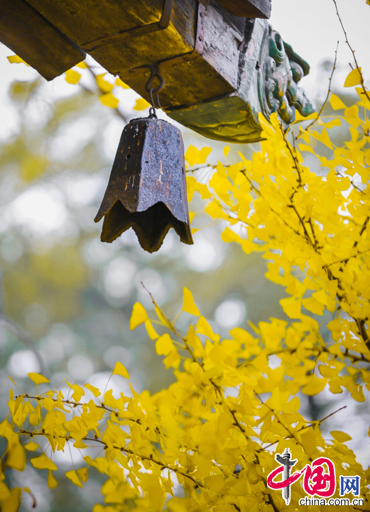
The width of the green painted carving at (253, 90) is 0.213 m.
In the real world, the longest dimension of the iron wind bell is about 0.266 m.
